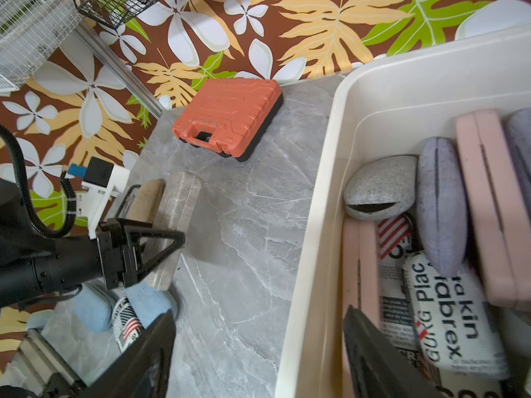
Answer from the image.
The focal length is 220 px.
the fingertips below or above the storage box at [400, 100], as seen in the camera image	below
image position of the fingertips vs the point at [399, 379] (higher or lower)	higher
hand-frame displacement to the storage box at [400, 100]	15.8 cm to the right; 6.9 cm up; 19.9 cm forward
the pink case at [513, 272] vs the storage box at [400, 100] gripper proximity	the pink case
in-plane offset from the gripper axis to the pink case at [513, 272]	18.4 cm to the right; 2.7 cm down
